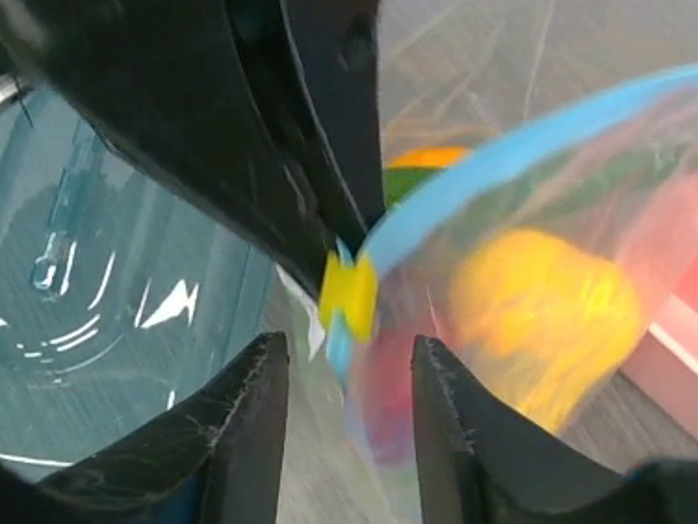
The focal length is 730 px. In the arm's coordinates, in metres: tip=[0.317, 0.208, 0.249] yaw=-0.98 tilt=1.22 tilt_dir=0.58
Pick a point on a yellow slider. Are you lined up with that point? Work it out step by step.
Yellow slider: at (349, 298)
Spot straight below the gripper: (345, 356)
Error right in the picture: about -0.001 m
Error up in the picture: about 0.006 m
Picture right, in the arm's axes = (cos(yaw), sin(yaw)) = (cos(-0.98), sin(-0.98)) = (0.557, -0.830)
Picture up, in the arm's axes = (-sin(yaw), cos(yaw)) = (0.830, 0.557)
Move = error right * picture right + error up * picture up = -0.001 * (0.557, -0.830) + 0.006 * (0.830, 0.557) = (0.004, 0.004) m
Target = tip + move = (0.317, 0.208) + (0.004, 0.004) = (0.321, 0.212) m
Length of the move = sqrt(0.004^2 + 0.004^2) = 0.006 m
Lined up (within 0.02 m)? 0.006 < 0.02, so yes
